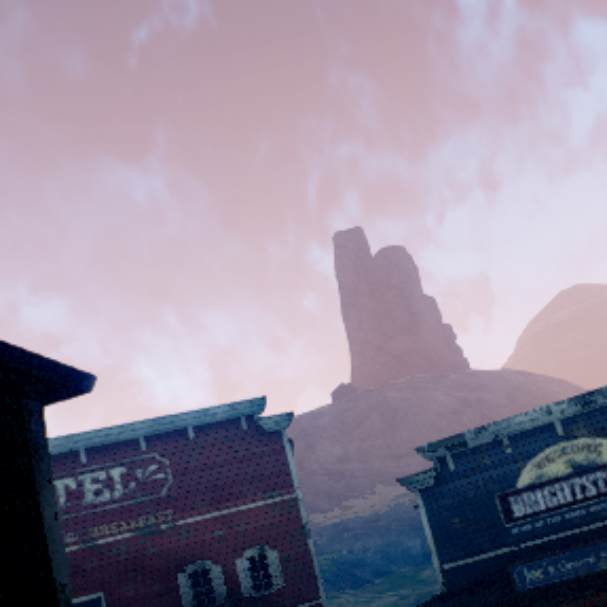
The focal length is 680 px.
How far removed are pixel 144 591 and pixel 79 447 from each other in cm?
562

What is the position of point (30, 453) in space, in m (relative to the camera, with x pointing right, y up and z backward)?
(-1.50, -0.88, -4.11)

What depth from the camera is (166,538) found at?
24.4m

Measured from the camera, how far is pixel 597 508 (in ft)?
60.0

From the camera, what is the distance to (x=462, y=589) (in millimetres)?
19364

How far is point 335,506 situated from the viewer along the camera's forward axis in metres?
72.2

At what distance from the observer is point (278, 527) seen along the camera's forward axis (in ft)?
80.7

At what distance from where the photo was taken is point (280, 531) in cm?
2455

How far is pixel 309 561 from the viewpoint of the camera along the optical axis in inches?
949

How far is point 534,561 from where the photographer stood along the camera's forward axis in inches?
667

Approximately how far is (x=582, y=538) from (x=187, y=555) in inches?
545

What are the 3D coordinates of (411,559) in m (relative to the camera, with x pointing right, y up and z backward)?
(9.22, -22.30, -55.88)

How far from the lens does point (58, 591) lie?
3.83m

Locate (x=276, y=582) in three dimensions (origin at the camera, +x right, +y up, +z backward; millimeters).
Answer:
(-1030, -10057, -23733)
